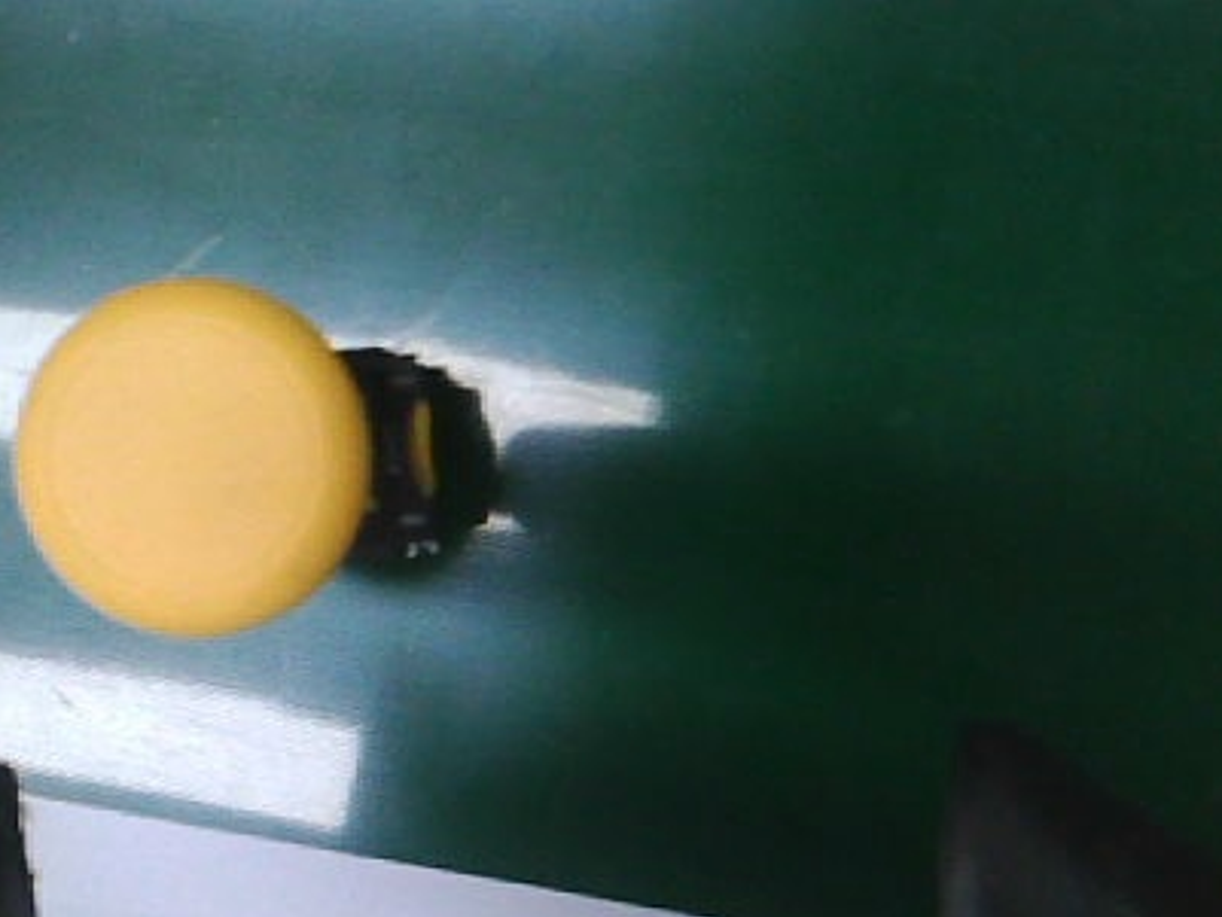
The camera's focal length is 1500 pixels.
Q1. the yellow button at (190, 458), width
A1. About 3.3 centimetres, judging by the image.

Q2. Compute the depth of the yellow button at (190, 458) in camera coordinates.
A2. Approximately 13.5 centimetres.

